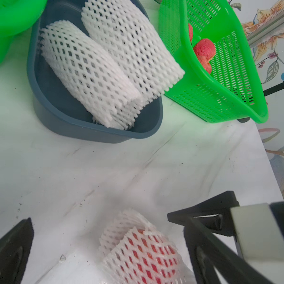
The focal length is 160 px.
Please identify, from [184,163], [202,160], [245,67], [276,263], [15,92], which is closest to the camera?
[276,263]

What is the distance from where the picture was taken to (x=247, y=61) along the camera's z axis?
0.447m

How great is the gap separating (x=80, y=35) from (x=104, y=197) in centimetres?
17.9

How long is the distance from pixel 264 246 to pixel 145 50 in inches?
7.17

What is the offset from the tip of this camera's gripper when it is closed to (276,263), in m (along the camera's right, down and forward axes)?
(0.084, 0.008, 0.001)

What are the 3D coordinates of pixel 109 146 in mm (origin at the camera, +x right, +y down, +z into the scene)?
(-47, 6, 223)

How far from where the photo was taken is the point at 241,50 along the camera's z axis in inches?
18.47

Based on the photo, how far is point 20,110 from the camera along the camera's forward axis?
0.155m

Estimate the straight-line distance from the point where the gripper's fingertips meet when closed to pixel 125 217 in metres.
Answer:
0.071

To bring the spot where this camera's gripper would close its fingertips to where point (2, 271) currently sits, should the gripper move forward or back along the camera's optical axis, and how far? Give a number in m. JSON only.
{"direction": "back", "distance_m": 0.032}

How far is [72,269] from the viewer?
156 mm

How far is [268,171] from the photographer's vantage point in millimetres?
588

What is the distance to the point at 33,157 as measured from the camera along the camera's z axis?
154 millimetres

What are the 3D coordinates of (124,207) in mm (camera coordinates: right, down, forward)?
(-25, 82, 214)

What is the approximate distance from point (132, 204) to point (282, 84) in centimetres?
52.1

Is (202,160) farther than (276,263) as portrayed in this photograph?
Yes

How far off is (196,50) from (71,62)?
353 mm

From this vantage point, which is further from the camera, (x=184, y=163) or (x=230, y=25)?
(x=230, y=25)

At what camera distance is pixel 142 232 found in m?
0.152

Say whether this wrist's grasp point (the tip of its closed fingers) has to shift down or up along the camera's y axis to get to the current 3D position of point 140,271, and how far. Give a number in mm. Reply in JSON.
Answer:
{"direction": "down", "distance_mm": 58}

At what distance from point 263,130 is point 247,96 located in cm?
36.7

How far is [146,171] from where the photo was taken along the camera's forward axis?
0.838ft

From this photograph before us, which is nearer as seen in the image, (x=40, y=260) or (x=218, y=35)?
(x=40, y=260)

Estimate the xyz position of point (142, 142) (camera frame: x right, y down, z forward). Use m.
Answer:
(-0.002, 0.001, 0.268)

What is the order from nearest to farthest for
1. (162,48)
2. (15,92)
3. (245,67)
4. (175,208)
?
(15,92), (162,48), (175,208), (245,67)

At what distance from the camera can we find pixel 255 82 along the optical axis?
1.382 ft

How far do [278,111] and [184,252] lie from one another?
65.0cm
